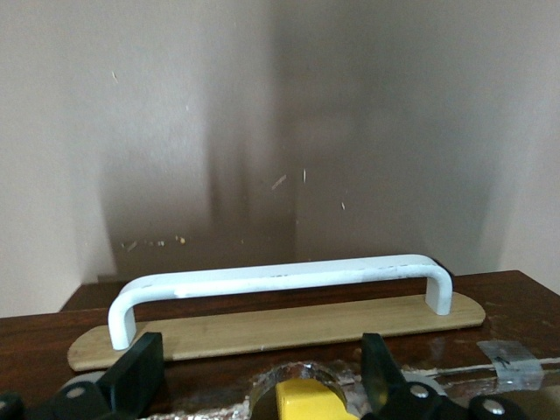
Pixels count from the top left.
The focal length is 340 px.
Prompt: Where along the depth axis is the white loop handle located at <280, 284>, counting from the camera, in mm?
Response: Roughly 157 millimeters

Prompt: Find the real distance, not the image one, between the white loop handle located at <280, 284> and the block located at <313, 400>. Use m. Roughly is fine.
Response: Roughly 0.05 meters

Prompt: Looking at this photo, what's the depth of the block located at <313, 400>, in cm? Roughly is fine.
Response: Roughly 15 centimeters

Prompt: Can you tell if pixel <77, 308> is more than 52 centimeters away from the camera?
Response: Nope

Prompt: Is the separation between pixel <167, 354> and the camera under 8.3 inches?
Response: Yep

